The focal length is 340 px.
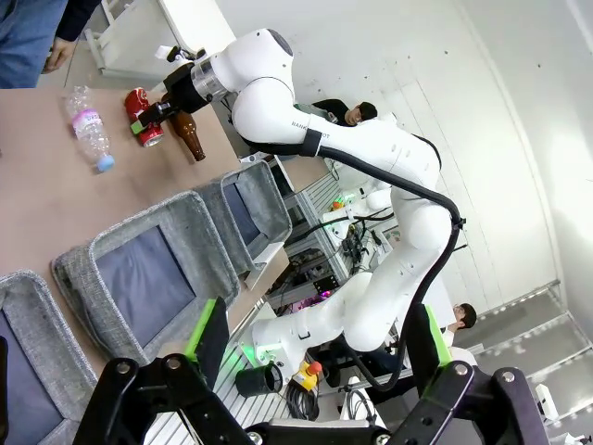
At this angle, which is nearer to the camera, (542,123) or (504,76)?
(542,123)

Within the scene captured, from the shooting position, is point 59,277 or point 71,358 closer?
point 71,358

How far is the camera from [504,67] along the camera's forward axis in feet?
7.775

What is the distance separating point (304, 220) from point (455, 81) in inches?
82.26

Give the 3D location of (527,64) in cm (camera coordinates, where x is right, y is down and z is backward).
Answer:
(181.6, -128.0, -196.7)

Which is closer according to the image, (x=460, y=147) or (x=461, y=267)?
(x=460, y=147)

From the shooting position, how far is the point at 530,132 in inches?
97.94

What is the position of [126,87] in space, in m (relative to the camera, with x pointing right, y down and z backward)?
(-1.139, -0.937, -1.919)

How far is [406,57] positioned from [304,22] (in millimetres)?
1043

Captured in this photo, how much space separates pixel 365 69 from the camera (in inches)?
116.44

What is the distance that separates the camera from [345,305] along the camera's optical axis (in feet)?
2.838

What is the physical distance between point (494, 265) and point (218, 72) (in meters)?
3.513

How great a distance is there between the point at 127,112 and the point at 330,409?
1.257 m

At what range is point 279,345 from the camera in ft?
3.004

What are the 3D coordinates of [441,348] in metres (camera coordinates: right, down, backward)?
(0.051, 0.042, -0.106)

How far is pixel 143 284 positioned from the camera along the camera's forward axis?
53.2cm

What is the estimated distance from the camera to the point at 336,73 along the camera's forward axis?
3.060 meters

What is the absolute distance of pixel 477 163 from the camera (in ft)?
9.543

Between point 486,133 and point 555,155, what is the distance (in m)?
0.751

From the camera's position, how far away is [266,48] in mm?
517

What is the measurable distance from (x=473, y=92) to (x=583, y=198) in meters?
1.421

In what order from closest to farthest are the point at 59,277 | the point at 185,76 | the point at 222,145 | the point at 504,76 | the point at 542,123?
1. the point at 59,277
2. the point at 185,76
3. the point at 222,145
4. the point at 542,123
5. the point at 504,76

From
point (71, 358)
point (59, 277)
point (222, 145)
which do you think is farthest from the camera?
point (222, 145)
